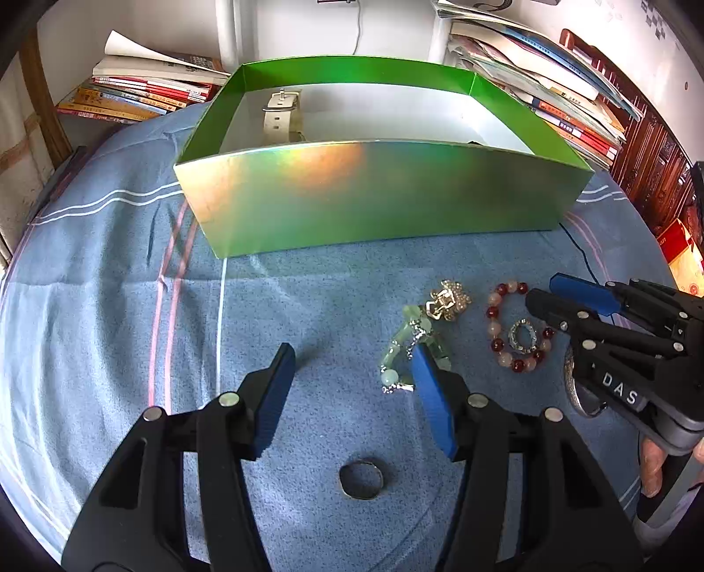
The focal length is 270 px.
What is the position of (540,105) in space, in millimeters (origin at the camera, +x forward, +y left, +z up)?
(232, -246, 227)

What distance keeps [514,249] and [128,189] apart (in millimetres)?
354

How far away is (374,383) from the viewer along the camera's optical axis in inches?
4.95

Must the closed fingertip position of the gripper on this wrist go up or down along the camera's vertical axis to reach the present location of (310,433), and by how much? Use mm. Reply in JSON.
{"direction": "down", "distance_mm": 37}

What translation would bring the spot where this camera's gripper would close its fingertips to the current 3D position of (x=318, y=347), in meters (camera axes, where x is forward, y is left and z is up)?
(0.003, 0.017, 0.000)

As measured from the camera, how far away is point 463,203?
0.494 ft

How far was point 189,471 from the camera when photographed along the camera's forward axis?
0.090 m

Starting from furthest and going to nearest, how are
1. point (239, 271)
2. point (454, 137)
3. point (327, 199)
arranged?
point (454, 137), point (239, 271), point (327, 199)

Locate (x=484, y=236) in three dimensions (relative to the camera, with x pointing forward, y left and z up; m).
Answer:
(0.182, -0.098, 0.031)

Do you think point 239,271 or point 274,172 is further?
point 239,271

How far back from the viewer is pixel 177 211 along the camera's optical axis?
0.581 feet

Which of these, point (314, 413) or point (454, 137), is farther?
point (454, 137)

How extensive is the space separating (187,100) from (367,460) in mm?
457

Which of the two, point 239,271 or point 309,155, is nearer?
point 309,155

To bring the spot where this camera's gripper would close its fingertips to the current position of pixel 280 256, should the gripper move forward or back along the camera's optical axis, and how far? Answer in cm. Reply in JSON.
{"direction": "forward", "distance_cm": 3.1}

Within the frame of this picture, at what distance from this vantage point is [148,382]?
112 mm

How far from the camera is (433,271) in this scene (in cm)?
16.2

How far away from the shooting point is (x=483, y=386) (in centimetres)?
12.5

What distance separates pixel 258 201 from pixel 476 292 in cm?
13.7

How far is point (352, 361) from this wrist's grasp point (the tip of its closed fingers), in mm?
7

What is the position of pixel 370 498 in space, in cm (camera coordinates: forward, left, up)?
(9.0, -0.8, -9.7)

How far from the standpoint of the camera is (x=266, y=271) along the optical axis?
15.5cm

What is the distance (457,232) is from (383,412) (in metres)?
0.127

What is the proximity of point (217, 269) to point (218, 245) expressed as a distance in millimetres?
16

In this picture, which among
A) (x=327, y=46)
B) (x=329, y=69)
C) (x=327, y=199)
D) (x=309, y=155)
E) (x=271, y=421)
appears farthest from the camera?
(x=327, y=46)

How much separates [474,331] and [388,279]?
6.0cm

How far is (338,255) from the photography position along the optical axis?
165mm
